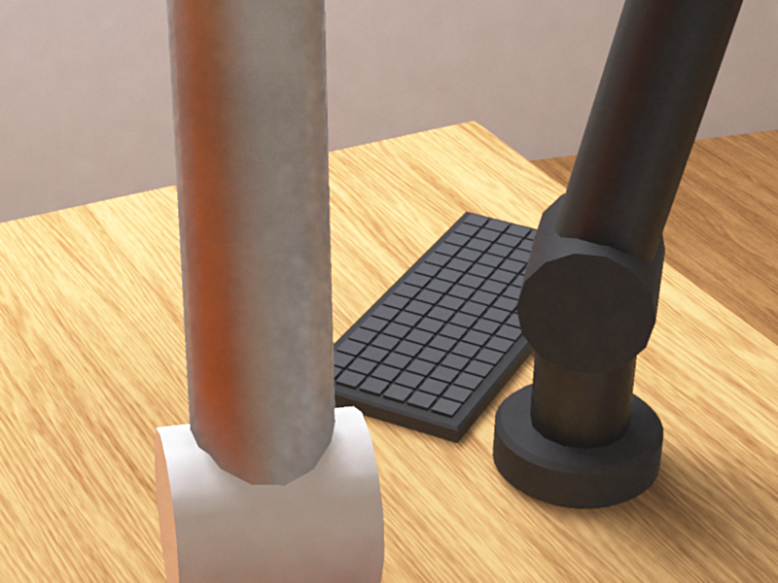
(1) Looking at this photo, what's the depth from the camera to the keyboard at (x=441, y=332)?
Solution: 4.7 feet
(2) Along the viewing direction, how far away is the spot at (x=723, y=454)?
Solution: 4.4 feet
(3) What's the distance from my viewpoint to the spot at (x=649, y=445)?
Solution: 4.2 feet
